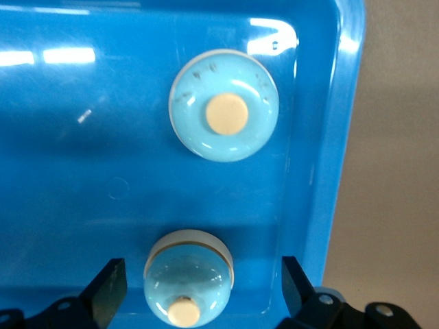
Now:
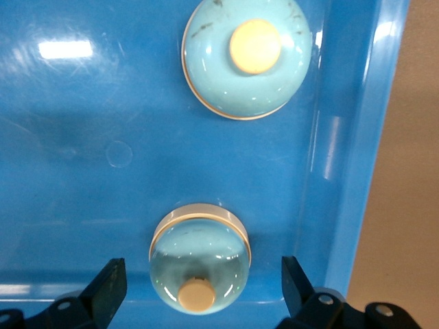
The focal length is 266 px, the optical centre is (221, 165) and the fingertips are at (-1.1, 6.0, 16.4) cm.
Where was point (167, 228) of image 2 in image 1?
[160, 251]
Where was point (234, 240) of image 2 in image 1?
[217, 264]
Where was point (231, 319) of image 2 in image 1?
out of view
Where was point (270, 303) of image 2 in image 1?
[254, 315]
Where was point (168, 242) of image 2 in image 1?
[160, 264]
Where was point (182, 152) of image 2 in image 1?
[173, 186]
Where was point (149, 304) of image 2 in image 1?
[145, 316]
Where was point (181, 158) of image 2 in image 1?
[172, 192]
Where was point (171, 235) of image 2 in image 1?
[163, 258]
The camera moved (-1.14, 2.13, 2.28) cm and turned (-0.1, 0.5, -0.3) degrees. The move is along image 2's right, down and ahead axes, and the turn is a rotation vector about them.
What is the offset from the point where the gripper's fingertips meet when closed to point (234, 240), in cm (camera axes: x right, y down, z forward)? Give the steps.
Same point in image 1: (217, 264)
Lens distortion: small
With the camera's turn undone = (217, 264) rotated by (0.1, -0.5, 0.3) degrees = (214, 263)
Disparity in y = 263 − 240 = 23 px
Pixels from centre = 263 − 165 = 98 px
Depth = (focal length × move down − pixels from centre × move ahead) ÷ disparity = (266 × 2.13 − 98 × 2.28) ÷ 23 = (566.58 − 223.44) ÷ 23 = 343.14 ÷ 23 = 14.9 cm
Right of the camera = (x − centre x) × depth ÷ focal length = (234 − 221) × 14.9 ÷ 266 = 0.7 cm
Down from the camera = (y − centre y) × depth ÷ focal length = (240 − 165) × 14.9 ÷ 266 = 4.2 cm
Offset = (right, down, depth) − fingertips = (0.7, 4.2, 14.9) − (-1.1, 6.0, 16.4) = (1.8, -1.8, -1.5) cm
Would closing now pinch that exact spot? no
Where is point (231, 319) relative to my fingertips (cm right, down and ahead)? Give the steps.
Same point in image 1: out of view, so can't triangulate
Depth ≈ 18.1 cm
Right of the camera = (x − centre x) × depth ÷ focal length = (231 − 221) × 18.1 ÷ 266 = 0.7 cm
Down from the camera = (y − centre y) × depth ÷ focal length = (319 − 165) × 18.1 ÷ 266 = 10.5 cm
Offset = (right, down, depth) − fingertips = (0.7, 10.5, 18.1) − (-1.1, 6.0, 16.4) = (1.8, 4.5, 1.7) cm
Would closing now pinch that exact spot? no
